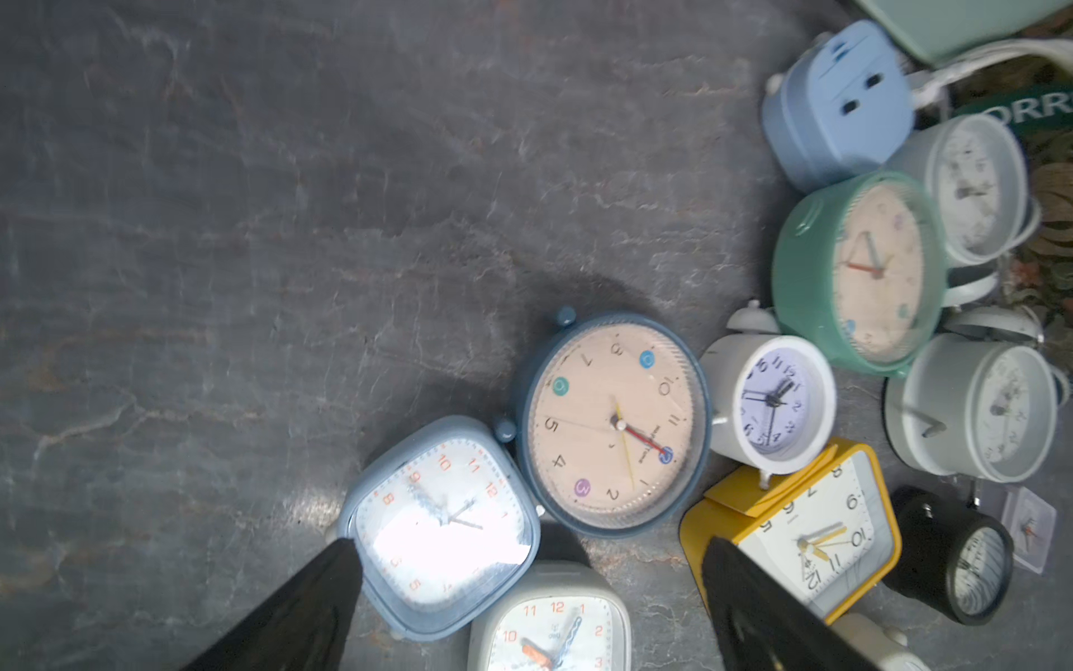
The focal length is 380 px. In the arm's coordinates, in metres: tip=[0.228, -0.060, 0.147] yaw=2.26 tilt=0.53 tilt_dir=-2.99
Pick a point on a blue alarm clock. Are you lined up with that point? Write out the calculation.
Blue alarm clock: pixel (836, 113)
Where the gripper would land: (474, 438)
Error right in the image ≈ 0.247 m
Error up in the image ≈ 0.191 m
Image right, in the arm's axes = (cos(yaw), sin(yaw)) = (cos(2.26), sin(2.26)) = (-0.636, 0.772)
Image up, in the arm's axes = (-sin(yaw), cos(yaw)) = (-0.772, -0.636)
Move = error right × image right + error up × image up = 0.247 × (-0.636, 0.772) + 0.191 × (-0.772, -0.636) = (-0.305, 0.069) m
New position = tip + move = (0.228, -0.060) + (-0.305, 0.069) = (-0.077, 0.009) m
Distance to move = √((-0.305)² + 0.069²) = 0.313 m
Lined up (within 0.02 m)? 0.313 ≥ 0.02, so no
